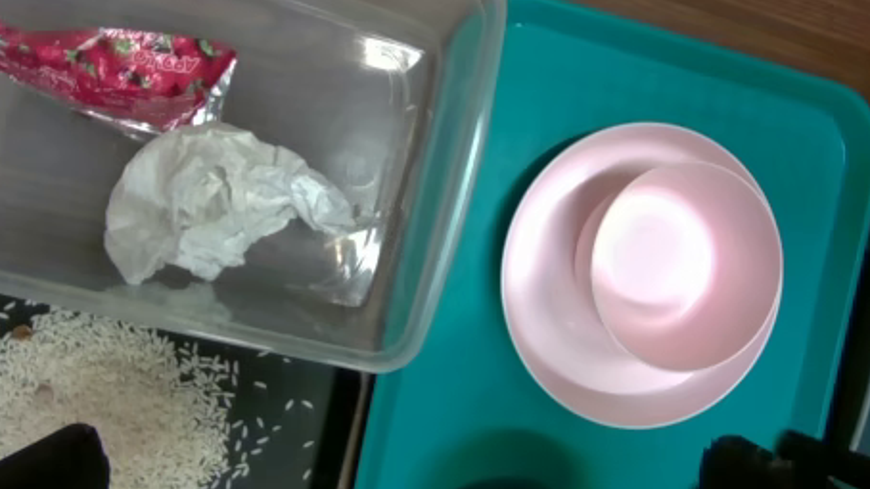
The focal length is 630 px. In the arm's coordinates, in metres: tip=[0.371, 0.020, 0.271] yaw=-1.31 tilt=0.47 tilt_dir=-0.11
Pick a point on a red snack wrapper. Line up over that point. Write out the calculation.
Red snack wrapper: pixel (142, 77)
Going straight down, the gripper lands at: (319, 288)
Error right in the image: about -0.095 m
Error up in the image: about 0.114 m
Image right, in the arm's axes = (cos(yaw), sin(yaw)) = (cos(-1.31), sin(-1.31)) = (0.258, -0.966)
Image up, in the arm's axes = (-sin(yaw), cos(yaw)) = (0.966, 0.258)
Move = error right * image right + error up * image up = -0.095 * (0.258, -0.966) + 0.114 * (0.966, 0.258) = (0.086, 0.121) m
New position = tip + move = (0.371, 0.020) + (0.086, 0.121) = (0.457, 0.141) m
Distance to move = sqrt(0.086^2 + 0.121^2) = 0.148 m
Lined up before the move (within 0.02 m)? 0.148 >= 0.02, so no
